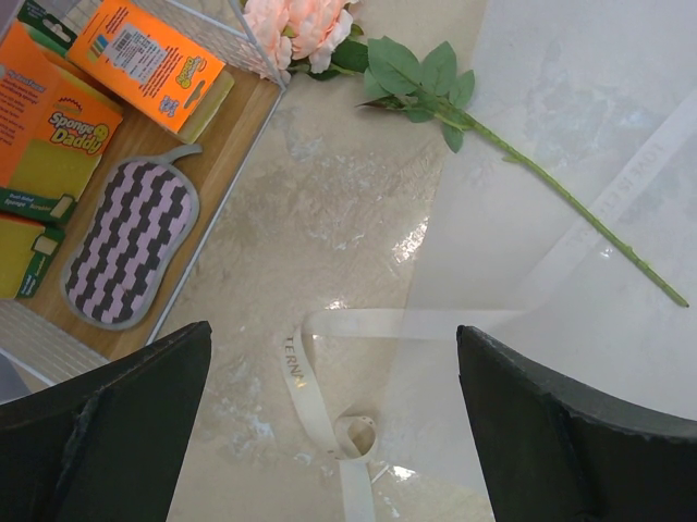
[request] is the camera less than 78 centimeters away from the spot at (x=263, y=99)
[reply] Yes.
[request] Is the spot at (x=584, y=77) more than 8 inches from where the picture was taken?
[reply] Yes.
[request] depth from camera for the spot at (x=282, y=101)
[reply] Somewhere near 39 centimeters.
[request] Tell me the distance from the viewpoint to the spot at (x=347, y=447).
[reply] The camera is 35 centimeters from the spot at (x=347, y=447).
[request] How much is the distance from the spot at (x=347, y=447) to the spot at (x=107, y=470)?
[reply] They're about 29 centimeters apart.
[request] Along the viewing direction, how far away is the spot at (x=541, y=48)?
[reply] I'd say 37 centimeters.
